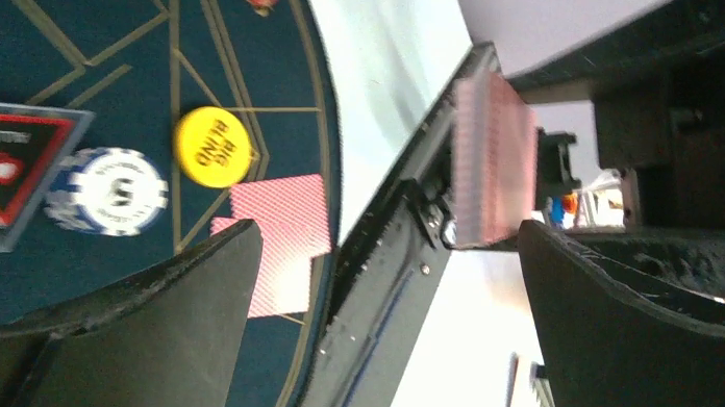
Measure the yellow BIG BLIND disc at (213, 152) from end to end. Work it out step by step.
Physical size ≈ 5.1 cm
Opposite edges: (213, 106), (213, 188)
Size in the image = 188 - 106 = 82 px
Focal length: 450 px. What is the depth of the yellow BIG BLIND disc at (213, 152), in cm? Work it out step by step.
Distance = focal length · physical size / size in the image = 450 · 5.1 / 82 = 28.0 cm
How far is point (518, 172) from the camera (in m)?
0.197
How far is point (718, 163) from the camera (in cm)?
16.4
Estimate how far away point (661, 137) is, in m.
0.191
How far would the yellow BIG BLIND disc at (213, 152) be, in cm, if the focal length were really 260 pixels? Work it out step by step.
Distance = focal length · physical size / size in the image = 260 · 5.1 / 82 = 16.2 cm
